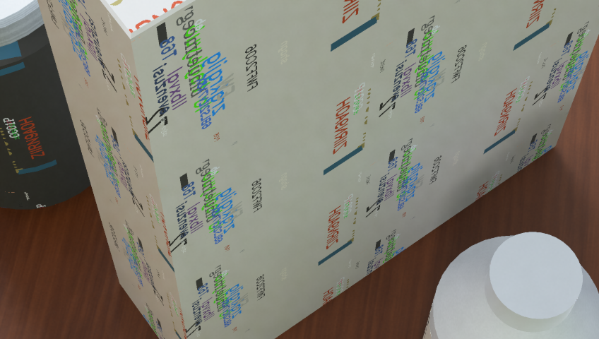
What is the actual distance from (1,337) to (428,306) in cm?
17.4

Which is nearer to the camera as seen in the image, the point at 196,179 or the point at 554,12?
the point at 196,179

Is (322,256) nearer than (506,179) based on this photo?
Yes

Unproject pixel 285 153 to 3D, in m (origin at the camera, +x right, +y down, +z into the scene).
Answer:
(-0.004, -0.005, 0.432)

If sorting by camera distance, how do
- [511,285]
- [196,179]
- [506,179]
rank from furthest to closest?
1. [506,179]
2. [511,285]
3. [196,179]

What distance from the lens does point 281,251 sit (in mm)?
500

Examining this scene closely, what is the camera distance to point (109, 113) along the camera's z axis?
395 mm

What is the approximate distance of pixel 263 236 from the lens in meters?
0.48

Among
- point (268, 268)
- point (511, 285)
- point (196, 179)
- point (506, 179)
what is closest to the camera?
point (196, 179)

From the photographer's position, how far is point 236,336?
0.55 m

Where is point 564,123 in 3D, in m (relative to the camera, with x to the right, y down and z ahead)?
(0.111, -0.019, 0.599)

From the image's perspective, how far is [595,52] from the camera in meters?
0.64

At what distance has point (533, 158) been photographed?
61.2cm

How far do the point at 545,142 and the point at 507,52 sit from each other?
12.5 centimetres

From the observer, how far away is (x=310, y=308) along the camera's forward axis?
57.8 centimetres

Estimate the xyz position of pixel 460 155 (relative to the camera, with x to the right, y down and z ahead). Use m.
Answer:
(0.061, -0.005, 0.543)

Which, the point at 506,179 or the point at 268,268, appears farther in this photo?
the point at 506,179

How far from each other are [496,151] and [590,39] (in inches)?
2.48

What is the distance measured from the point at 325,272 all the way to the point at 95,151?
0.437 ft

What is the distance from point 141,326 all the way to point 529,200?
0.562 ft

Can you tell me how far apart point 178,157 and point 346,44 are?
0.06m

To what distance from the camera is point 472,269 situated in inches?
19.19

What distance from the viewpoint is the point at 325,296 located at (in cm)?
57.8
